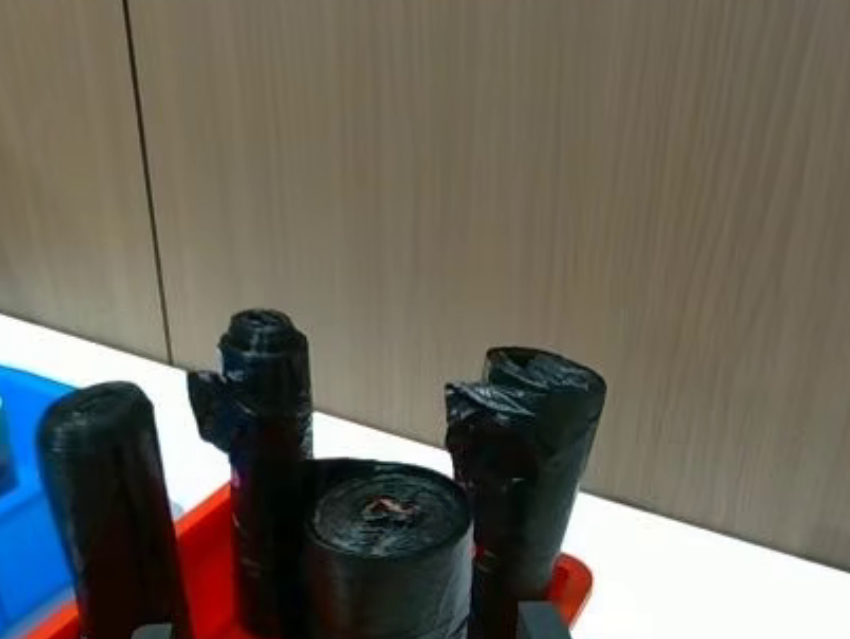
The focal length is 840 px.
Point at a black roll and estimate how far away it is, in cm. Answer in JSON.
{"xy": [100, 460], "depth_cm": 27.7}
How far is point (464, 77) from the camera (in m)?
0.470
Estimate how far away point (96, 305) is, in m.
0.745
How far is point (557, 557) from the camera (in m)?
0.322
